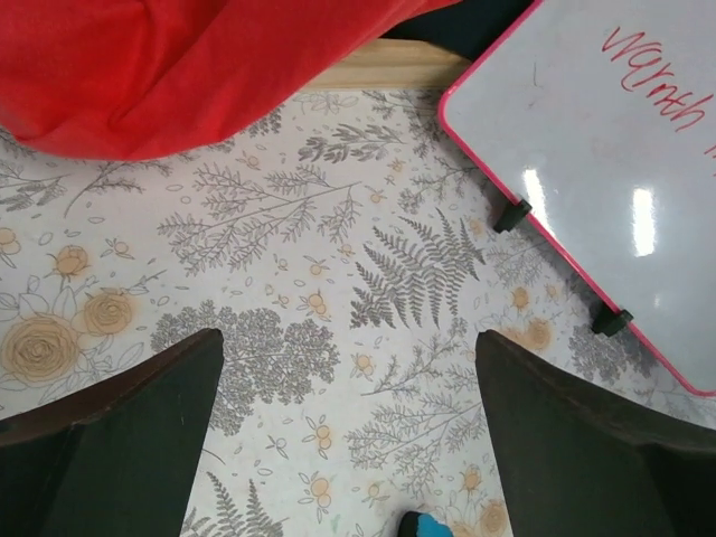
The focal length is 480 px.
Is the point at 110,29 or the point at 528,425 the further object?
the point at 110,29

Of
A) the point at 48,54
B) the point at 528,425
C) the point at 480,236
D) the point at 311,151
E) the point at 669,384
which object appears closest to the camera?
the point at 528,425

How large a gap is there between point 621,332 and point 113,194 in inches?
19.78

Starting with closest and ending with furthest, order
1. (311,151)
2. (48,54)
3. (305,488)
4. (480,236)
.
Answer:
(48,54) < (305,488) < (311,151) < (480,236)

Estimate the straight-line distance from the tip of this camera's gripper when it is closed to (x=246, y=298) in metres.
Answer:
0.208

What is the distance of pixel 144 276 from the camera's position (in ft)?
1.035

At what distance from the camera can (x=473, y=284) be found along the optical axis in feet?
1.441

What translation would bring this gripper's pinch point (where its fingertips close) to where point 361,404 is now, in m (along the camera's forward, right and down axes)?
(0.213, 0.006, 0.081)

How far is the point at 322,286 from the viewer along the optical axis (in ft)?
1.218

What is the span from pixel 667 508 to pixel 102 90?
12.27 inches

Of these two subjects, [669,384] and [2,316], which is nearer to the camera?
[2,316]

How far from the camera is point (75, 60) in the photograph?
0.259 meters

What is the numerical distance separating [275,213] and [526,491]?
0.297 meters

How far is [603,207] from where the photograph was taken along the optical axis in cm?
44.4

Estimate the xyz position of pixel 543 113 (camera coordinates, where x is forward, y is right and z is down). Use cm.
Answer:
(42.3, 16.3, -13.6)

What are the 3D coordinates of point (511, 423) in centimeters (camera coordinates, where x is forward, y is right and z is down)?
(11.3, 3.6, 3.7)

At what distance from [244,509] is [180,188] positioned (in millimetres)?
221

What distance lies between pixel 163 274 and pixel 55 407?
0.249m

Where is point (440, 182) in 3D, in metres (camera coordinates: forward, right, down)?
(0.453, 0.077, -0.080)

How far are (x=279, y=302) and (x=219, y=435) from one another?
9.9 cm

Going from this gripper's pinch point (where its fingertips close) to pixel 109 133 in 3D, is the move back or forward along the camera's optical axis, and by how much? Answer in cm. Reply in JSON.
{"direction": "forward", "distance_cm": 11.5}

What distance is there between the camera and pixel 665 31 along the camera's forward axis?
1.265 ft

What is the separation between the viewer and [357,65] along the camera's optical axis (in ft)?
1.307

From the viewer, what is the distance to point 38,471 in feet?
0.207

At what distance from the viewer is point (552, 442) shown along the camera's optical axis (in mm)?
90

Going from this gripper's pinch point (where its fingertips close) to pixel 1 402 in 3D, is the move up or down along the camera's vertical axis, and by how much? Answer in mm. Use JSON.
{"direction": "down", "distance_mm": 54}

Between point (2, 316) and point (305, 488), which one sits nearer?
point (2, 316)
